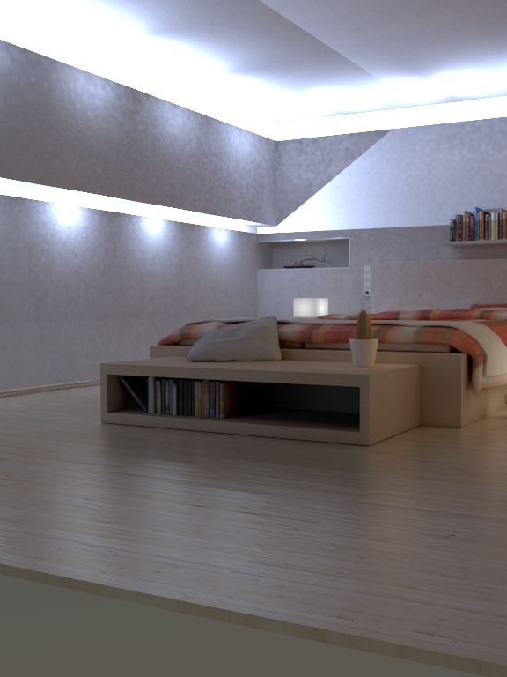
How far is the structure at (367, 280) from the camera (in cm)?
730.3
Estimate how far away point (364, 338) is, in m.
3.714
